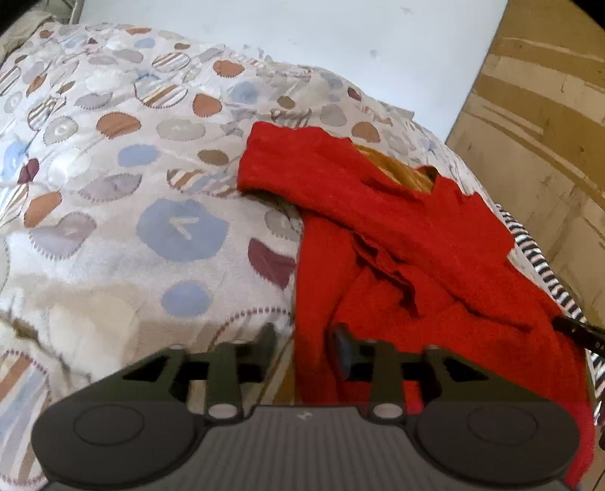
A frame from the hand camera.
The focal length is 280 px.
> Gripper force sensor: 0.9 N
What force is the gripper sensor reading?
0.9 N
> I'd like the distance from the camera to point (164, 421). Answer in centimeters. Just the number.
5.0
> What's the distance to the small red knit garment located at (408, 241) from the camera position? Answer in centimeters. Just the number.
23.3
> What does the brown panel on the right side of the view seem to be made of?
Cardboard, with strips of tape
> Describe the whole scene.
A red garment is draped over the edge of a raised surface covered by a pale cloth with a pattern of leaves, spots and striped shapes. A dark gripper is at the bottom of the view. Behind are a pale wall and a brown panel with strips of tape on it.
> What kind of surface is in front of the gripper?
It is a soft-looking, bed-like surface covered with a patterned cloth.
